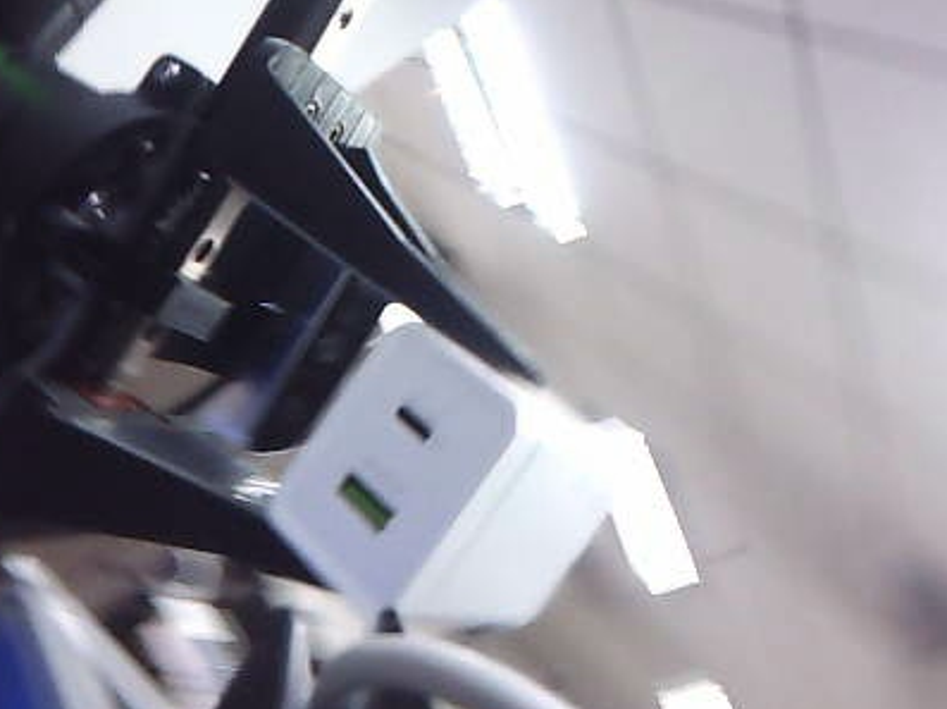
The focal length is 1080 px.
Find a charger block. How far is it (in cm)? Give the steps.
Location: (468, 531)
Opposite edges: (364, 613), (521, 385)
Apparent span = sqrt((521 - 364)^2 + (613 - 385)^2) = 277 px
True span: about 4.7 cm
Distance = focal length * true span / apparent span = 1080 * 4.7 / 277 = 18.3 cm
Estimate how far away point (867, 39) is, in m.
1.889
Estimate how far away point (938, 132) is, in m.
1.884
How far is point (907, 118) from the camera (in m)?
1.922
